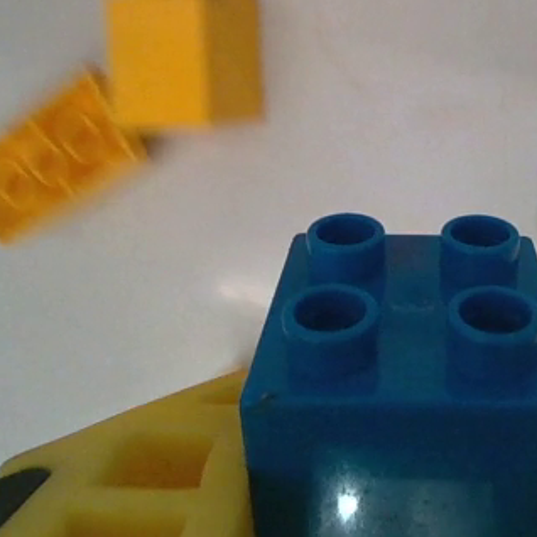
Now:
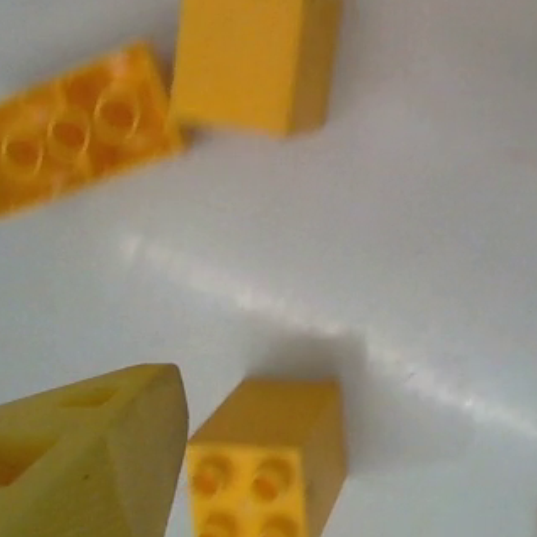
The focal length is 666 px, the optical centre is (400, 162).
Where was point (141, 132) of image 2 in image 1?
[101, 147]
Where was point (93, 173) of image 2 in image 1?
[71, 190]
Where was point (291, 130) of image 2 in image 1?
[217, 122]
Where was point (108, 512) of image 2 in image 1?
on the gripper
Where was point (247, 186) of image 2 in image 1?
[210, 183]
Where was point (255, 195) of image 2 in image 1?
[218, 189]
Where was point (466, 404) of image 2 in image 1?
hidden
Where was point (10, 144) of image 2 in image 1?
[2, 178]
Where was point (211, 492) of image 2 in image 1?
hidden
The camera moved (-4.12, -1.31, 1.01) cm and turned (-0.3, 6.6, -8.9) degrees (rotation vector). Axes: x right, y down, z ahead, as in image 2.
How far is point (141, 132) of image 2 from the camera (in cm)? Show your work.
Match in image 1: (101, 147)
Lens distortion: small
With the camera's turn undone = (101, 147) rotated by (0.3, -6.6, 8.9) degrees = (10, 87)
Parallax in x = 10 - 141 = -131 px
Pixels from centre = 10 - 400 = -390 px
Depth = (focal length * move right - pixels from centre * move ahead) / parallax = (666 * (-4.12) - (-390) * 1.01) / (-131) = (-2743.92 - (-393.9)) / (-131) = -2350.02 / (-131) = 17.9 cm
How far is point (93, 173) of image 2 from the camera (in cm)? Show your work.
Match in image 1: (71, 190)
Lens distortion: small
With the camera's turn undone = (71, 190) rotated by (0.3, -6.6, 8.9) degrees = (-31, 127)
Parallax in x = -31 - 93 = -124 px
Pixels from centre = -31 - 400 = -431 px
Depth = (focal length * move right - pixels from centre * move ahead) / parallax = (666 * (-4.12) - (-431) * 1.01) / (-124) = (-2743.92 - (-435.31)) / (-124) = -2308.61 / (-124) = 18.6 cm
